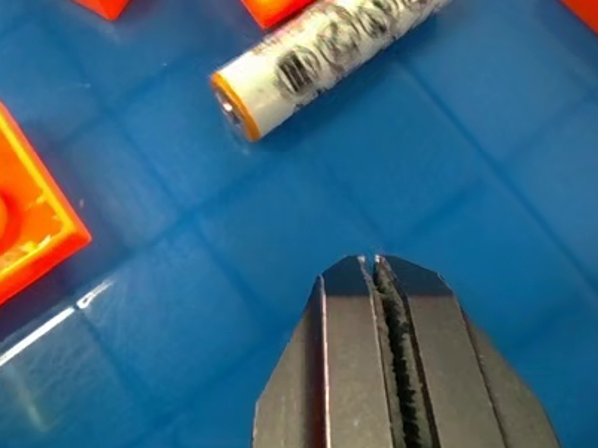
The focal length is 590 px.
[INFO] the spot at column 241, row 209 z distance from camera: 11.7 cm
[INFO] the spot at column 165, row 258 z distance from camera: 11.4 cm
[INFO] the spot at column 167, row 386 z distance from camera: 10.8 cm
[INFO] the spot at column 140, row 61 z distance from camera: 12.3 cm
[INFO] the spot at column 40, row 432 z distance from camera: 10.5 cm
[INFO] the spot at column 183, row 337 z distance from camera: 11.0 cm
